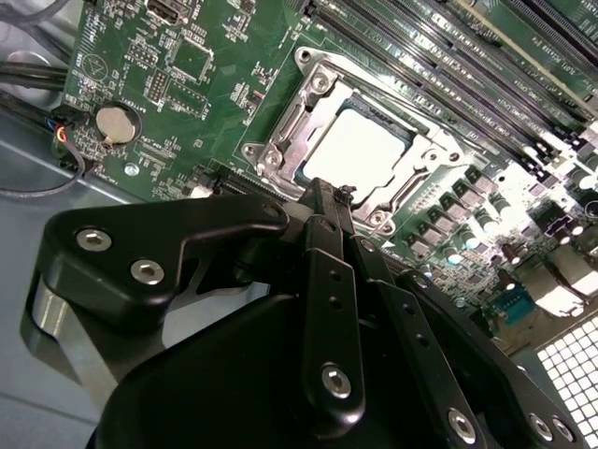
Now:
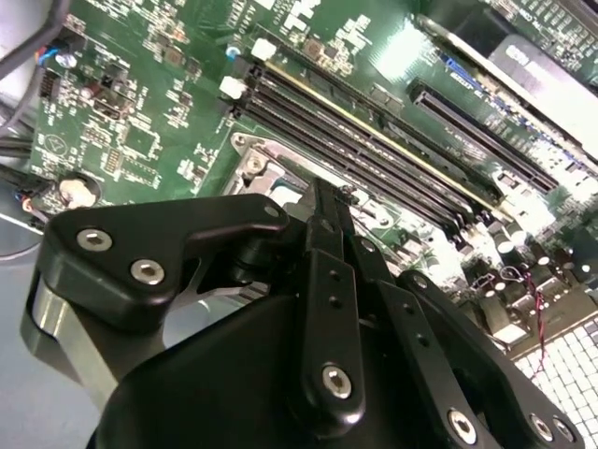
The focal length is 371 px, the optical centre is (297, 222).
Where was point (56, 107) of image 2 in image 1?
[100, 18]
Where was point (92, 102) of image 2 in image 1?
[147, 0]
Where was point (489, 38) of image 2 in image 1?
out of view
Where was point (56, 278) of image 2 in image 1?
on the gripper
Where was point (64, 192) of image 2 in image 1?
[101, 124]
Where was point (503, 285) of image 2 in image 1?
[580, 230]
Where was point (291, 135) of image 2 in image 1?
[363, 46]
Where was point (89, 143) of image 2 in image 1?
[133, 64]
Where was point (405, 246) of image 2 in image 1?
[477, 184]
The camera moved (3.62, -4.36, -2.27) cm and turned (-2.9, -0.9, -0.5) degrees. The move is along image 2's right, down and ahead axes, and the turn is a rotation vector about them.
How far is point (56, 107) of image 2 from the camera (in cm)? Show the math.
Match in image 1: (100, 18)
Lens distortion: small
Without the rotation = (100, 18) rotated by (2.9, 0.9, 0.5) degrees = (104, -7)
Shift in y = -7 − 107 = -114 px
Pixels from centre = -7 − 222 = -229 px
Depth = (focal length × move down − pixels from centre × move ahead) ÷ shift = (371 × (-4.36) − (-229) × (-2.27)) ÷ (-114) = (-1617.56 − 519.83) ÷ (-114) = -2137.39 ÷ (-114) = 18.7 cm
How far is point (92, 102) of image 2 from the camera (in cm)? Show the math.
Match in image 1: (147, 0)
Lens distortion: small
Without the rotation = (147, 0) rotated by (2.9, 0.9, 0.5) degrees = (151, -26)
Shift in y = -26 − 102 = -128 px
Pixels from centre = -26 − 222 = -248 px
Depth = (focal length × move down − pixels from centre × move ahead) ÷ shift = (371 × (-4.36) − (-248) × (-2.27)) ÷ (-128) = (-1617.56 − 562.96) ÷ (-128) = -2180.52 ÷ (-128) = 17.0 cm
